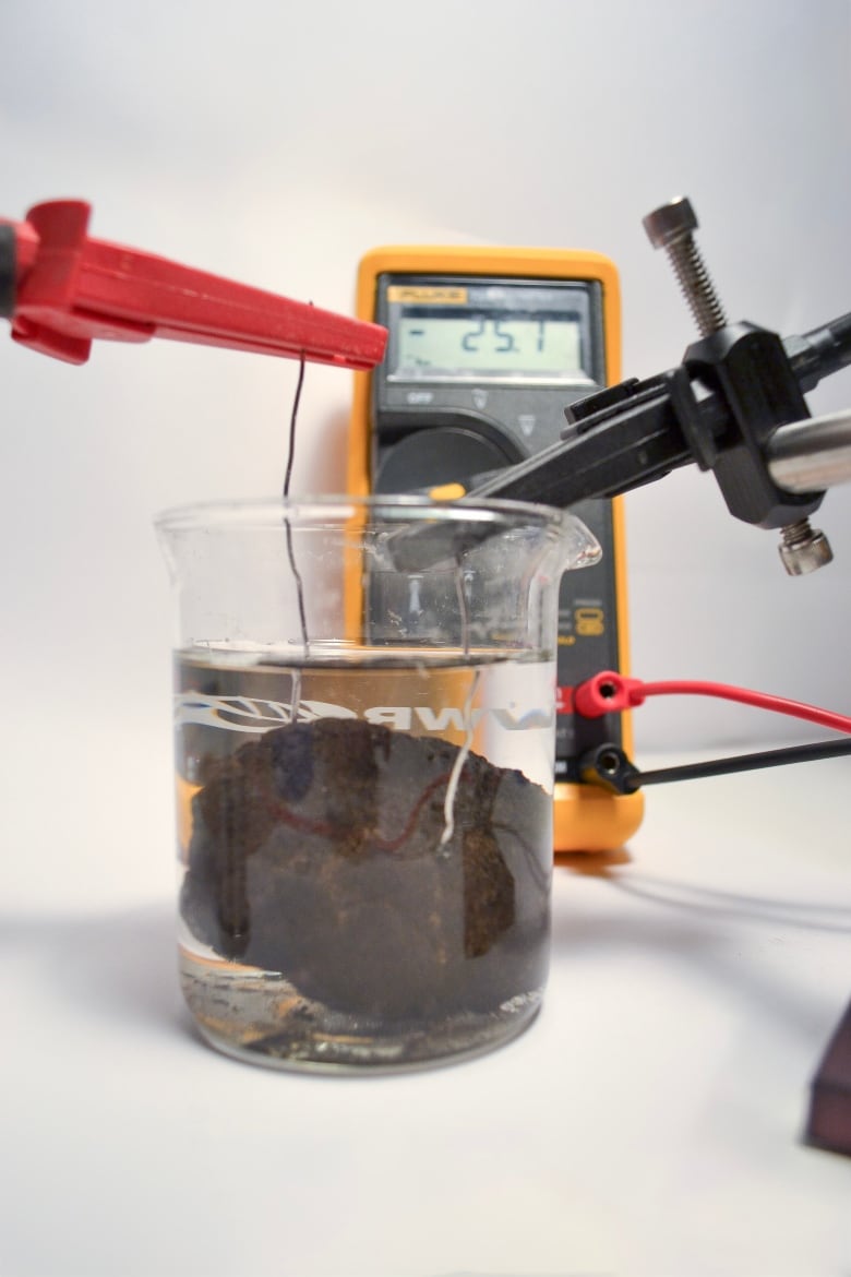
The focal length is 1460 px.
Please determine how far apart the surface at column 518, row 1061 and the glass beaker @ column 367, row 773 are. 6.1 cm.
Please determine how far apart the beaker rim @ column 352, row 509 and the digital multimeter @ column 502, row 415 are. 20.4 cm.
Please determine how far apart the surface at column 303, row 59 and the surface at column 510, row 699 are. 31.5 cm.
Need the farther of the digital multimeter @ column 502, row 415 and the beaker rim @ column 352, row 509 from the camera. The digital multimeter.
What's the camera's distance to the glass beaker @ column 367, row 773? 25.7 cm.
